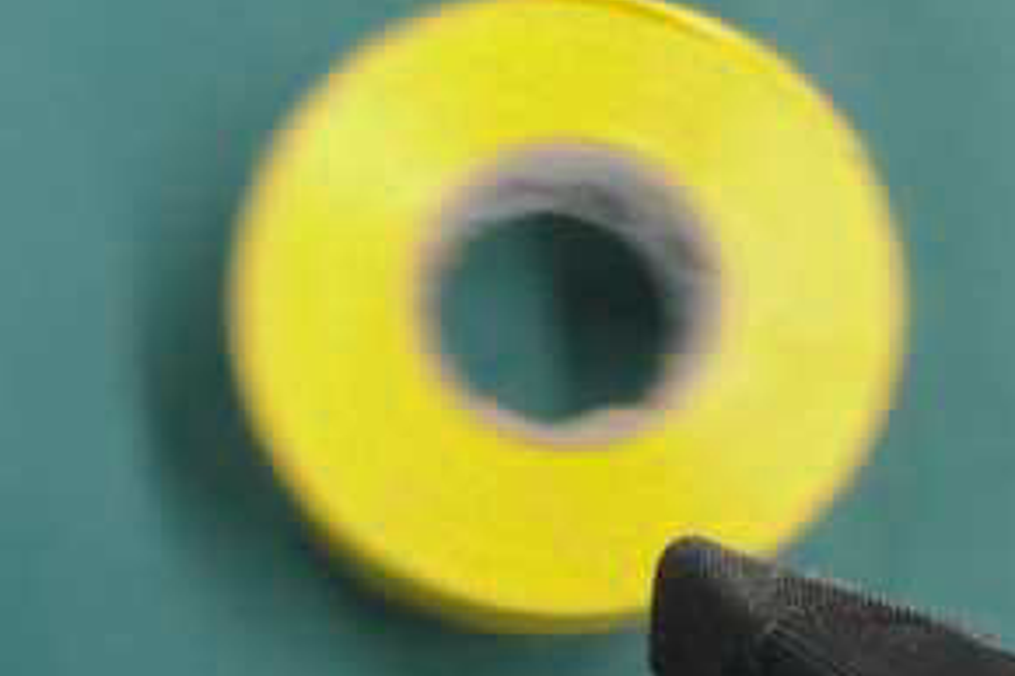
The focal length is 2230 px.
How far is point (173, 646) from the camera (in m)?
0.26
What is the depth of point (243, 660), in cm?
26.4
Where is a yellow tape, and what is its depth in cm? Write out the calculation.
Pixel: (617, 110)
Opposite edges: (265, 441), (865, 155)
Apparent span = √((865 − 265)² + (441 − 155)²) = 665 px
Real span ≈ 7.7 cm
Depth = focal length × real span ÷ apparent span = 2230 × 7.7 ÷ 665 = 25.8 cm
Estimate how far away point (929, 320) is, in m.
0.27
